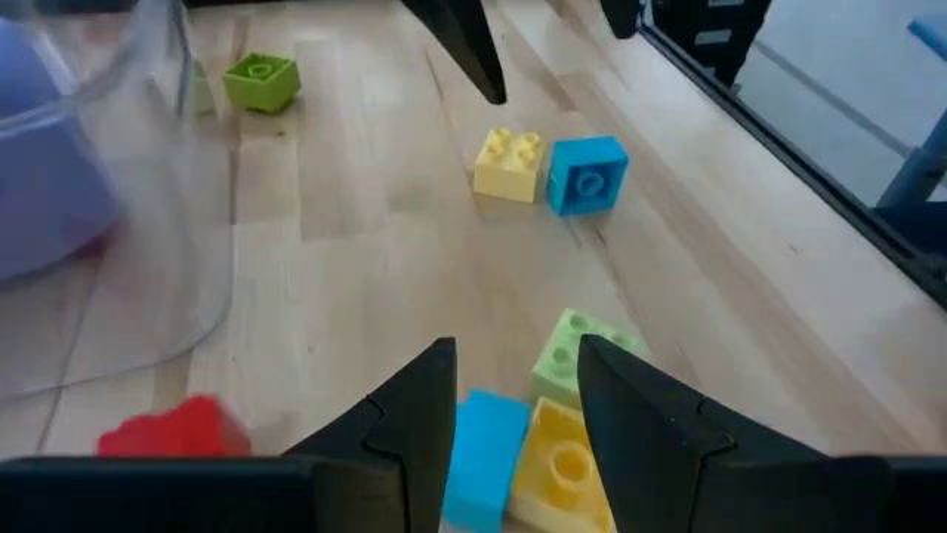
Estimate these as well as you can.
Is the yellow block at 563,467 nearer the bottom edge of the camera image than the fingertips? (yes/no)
yes
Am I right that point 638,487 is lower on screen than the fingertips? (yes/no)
yes
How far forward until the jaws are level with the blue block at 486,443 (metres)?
about 0.014 metres
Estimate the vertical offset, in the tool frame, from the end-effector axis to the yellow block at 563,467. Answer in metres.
down 0.048 metres
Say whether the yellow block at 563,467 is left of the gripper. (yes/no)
no
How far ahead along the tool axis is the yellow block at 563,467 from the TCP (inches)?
about 0.7 inches
